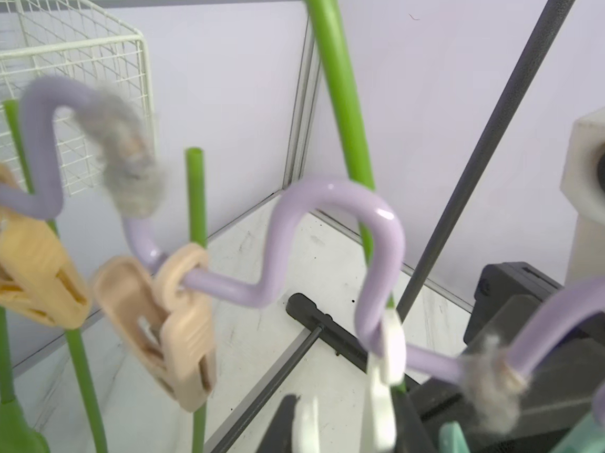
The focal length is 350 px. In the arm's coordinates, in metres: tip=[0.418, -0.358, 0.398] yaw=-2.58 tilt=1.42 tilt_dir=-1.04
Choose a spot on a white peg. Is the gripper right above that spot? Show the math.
White peg: pixel (379, 427)
Where the gripper would land: (347, 413)
Error right in the image ≈ 0.002 m
Error up in the image ≈ -0.012 m
Image right, in the arm's axes = (cos(yaw), sin(yaw)) = (cos(-2.58), sin(-2.58)) = (-0.846, -0.533)
Image up, in the arm's axes = (-sin(yaw), cos(yaw)) = (0.533, -0.846)
Move = error right · image right + error up · image up = 0.002 · (-0.846, -0.533) + (-0.012) · (0.533, -0.846) = (-0.008, 0.009) m
Target = tip + move = (0.418, -0.358) + (-0.008, 0.009) = (0.410, -0.349) m
Distance to move = √((-0.008)² + 0.009²) = 0.012 m
Lined up (within 0.02 m)? 0.012 < 0.02, so yes
